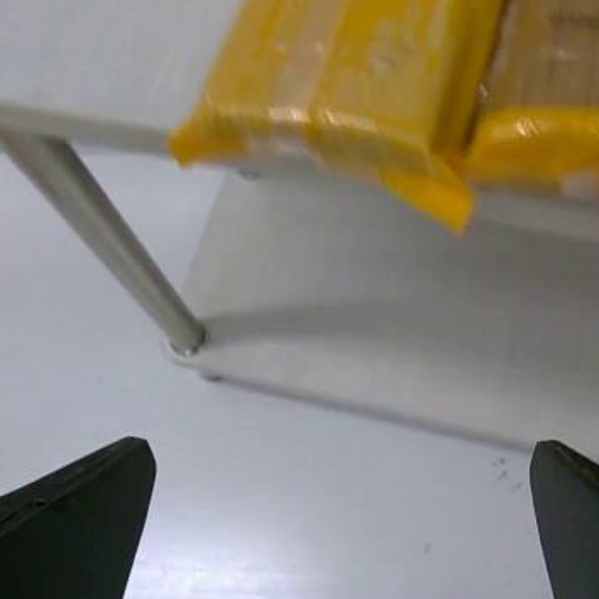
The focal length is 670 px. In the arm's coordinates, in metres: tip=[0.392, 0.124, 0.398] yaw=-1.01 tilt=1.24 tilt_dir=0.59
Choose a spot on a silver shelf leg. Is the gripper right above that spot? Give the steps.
Silver shelf leg: at (48, 161)
Spot straight below the gripper: (398, 574)
Gap right in the image ≈ -0.134 m
Gap up in the image ≈ 0.142 m
Image right, in the arm's axes = (cos(yaw), sin(yaw)) = (cos(-1.01), sin(-1.01)) = (0.532, -0.847)
Image up, in the arm's axes = (-sin(yaw), cos(yaw)) = (0.847, 0.532)
Move = gap right × image right + gap up × image up = -0.134 × (0.532, -0.847) + 0.142 × (0.847, 0.532) = (0.049, 0.189) m
New position = tip + move = (0.392, 0.124) + (0.049, 0.189) = (0.441, 0.313) m
Distance to move = √(0.049² + 0.189²) = 0.195 m
Lined up (within 0.02 m)? 0.195 ≥ 0.02, so no
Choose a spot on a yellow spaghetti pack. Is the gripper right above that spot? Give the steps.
Yellow spaghetti pack: at (352, 68)
Spot straight below the gripper: (398, 574)
Gap right in the image ≈ 0.001 m
Gap up in the image ≈ 0.107 m
Image right, in the arm's axes = (cos(yaw), sin(yaw)) = (cos(-1.01), sin(-1.01)) = (0.532, -0.847)
Image up, in the arm's axes = (-sin(yaw), cos(yaw)) = (0.847, 0.532)
Move = gap right × image right + gap up × image up = 0.001 × (0.532, -0.847) + 0.107 × (0.847, 0.532) = (0.091, 0.056) m
New position = tip + move = (0.392, 0.124) + (0.091, 0.056) = (0.483, 0.180) m
Distance to move = √(0.091² + 0.056²) = 0.107 m
Lined up (within 0.02 m)? 0.107 ≥ 0.02, so no
